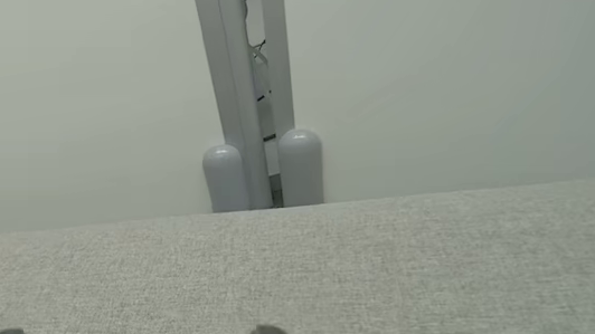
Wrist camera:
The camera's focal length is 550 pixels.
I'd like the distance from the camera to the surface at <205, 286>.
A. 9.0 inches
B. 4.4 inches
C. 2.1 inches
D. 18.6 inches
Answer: A
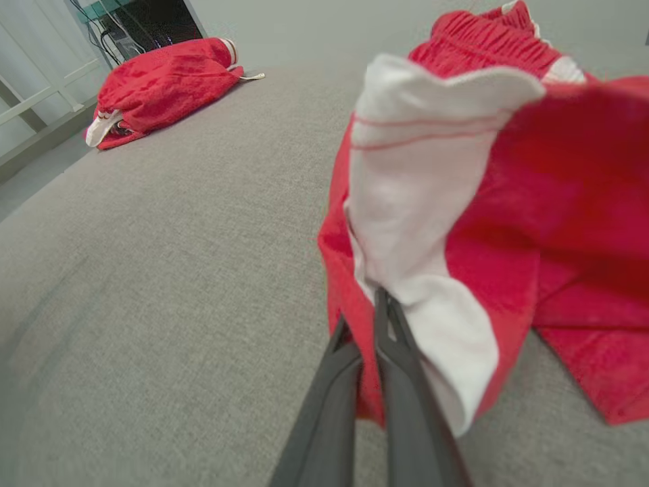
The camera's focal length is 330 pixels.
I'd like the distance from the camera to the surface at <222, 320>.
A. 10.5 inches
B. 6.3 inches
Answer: B
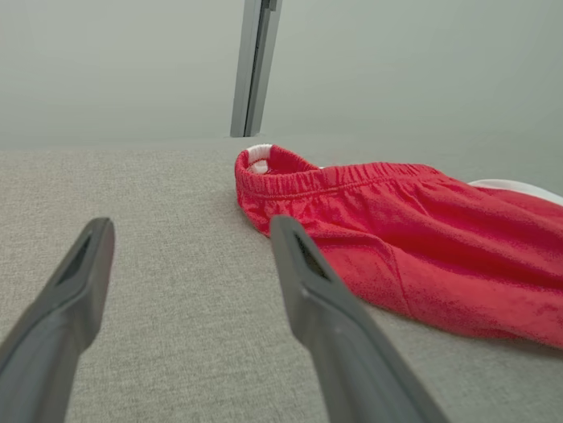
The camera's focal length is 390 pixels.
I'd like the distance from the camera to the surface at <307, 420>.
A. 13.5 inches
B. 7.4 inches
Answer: B
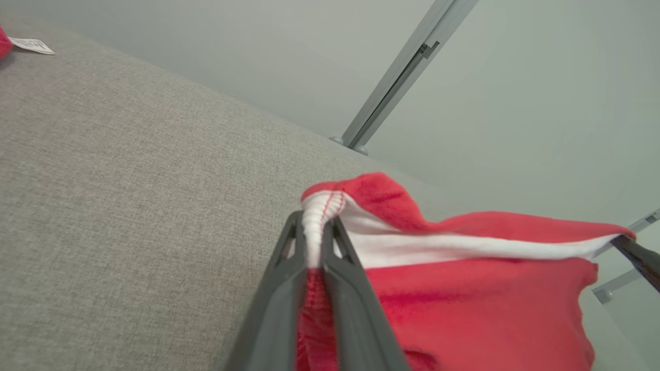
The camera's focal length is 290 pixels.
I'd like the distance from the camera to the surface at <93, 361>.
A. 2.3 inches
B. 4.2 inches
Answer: B
